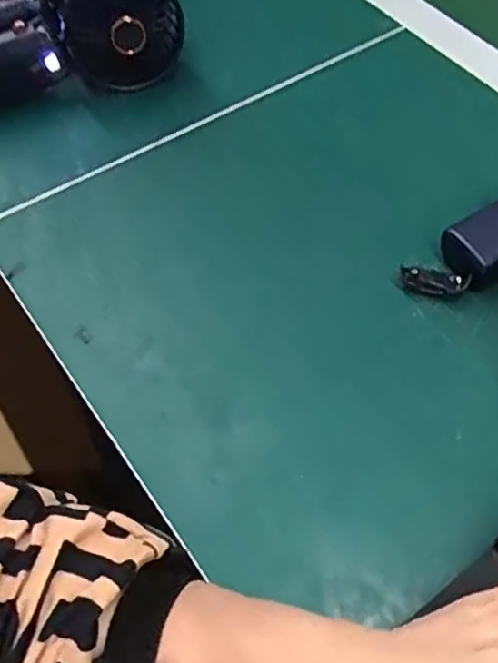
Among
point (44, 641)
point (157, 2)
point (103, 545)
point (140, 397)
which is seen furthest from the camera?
point (157, 2)

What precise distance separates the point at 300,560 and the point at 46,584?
0.452ft

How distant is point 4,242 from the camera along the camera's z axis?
19.36 inches

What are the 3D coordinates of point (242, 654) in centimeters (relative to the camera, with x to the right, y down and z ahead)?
(-0.3, 12.2, 24.1)

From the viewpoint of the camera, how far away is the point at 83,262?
47.0cm

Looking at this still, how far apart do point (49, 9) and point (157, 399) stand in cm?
38.1

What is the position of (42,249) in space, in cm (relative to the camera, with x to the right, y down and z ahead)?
(-14.7, -5.7, 48.4)

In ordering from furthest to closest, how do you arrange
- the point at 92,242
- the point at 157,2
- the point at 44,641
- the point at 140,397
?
the point at 157,2
the point at 92,242
the point at 140,397
the point at 44,641

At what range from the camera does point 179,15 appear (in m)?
0.549

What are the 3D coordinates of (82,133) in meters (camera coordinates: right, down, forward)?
(-0.141, -0.166, 0.583)

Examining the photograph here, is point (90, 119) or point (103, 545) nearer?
point (103, 545)

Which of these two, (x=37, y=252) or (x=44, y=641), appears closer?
(x=44, y=641)

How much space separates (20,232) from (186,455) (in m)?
0.224

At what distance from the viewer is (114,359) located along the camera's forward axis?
429 mm

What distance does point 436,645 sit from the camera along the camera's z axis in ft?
0.771

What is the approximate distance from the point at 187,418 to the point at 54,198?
9.14 inches

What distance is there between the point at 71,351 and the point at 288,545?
0.189 m

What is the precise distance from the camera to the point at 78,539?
263 mm

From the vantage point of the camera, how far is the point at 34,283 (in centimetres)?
46.6

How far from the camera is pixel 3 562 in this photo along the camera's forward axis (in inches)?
10.28

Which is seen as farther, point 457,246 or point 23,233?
point 23,233

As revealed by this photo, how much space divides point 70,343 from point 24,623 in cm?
21.5

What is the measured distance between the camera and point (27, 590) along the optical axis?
0.248 meters
